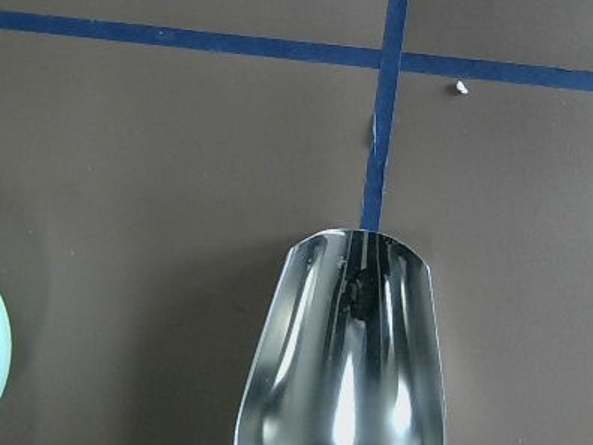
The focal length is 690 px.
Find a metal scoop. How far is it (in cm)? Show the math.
Location: (340, 426)
Endpoints: (246, 391), (442, 391)
Size in pixels = 442 - 246 = 196 px
Real size ≈ 9.4 cm
Distance = focal length × real size / size in pixels = 690 × 9.4 / 196 = 33.1 cm
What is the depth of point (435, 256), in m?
0.357
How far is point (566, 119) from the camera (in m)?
0.354
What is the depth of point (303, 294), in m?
0.340
